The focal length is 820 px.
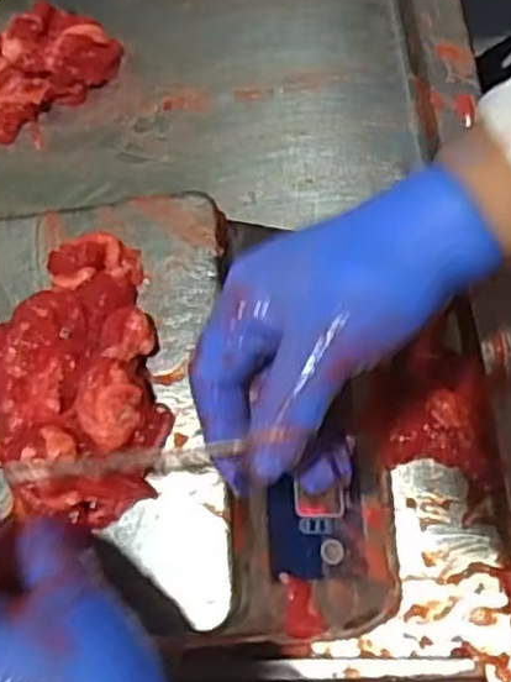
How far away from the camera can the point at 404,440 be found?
492mm

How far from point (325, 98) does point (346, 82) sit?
2.0 centimetres

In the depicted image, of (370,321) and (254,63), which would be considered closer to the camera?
(370,321)

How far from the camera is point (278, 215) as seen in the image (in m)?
0.574

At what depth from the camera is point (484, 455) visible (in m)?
0.490

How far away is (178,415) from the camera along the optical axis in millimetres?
412

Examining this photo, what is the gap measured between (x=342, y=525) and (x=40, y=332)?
0.187 meters

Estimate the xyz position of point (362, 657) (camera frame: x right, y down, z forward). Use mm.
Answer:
(61, 178, 473)

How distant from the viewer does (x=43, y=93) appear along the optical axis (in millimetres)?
626

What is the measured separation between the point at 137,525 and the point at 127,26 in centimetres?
41.6

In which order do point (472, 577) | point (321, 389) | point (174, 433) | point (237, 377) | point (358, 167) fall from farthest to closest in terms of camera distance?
point (358, 167) > point (472, 577) > point (174, 433) > point (237, 377) > point (321, 389)

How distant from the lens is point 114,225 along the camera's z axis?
45.3 cm

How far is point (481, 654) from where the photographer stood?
1.526 ft

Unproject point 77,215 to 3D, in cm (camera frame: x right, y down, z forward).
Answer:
(-9.7, -6.9, 45.4)

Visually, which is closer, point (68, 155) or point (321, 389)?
point (321, 389)

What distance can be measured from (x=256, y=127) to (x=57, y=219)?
20.2 centimetres

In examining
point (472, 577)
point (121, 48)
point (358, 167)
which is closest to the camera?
point (472, 577)

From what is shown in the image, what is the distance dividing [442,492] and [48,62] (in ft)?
1.376

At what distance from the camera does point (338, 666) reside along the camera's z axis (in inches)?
18.53

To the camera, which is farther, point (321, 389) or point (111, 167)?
point (111, 167)

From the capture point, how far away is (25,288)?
1.477ft

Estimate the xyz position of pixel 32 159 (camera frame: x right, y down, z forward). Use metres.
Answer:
(-0.168, -0.138, 0.625)

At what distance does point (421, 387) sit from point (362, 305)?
20.3 centimetres
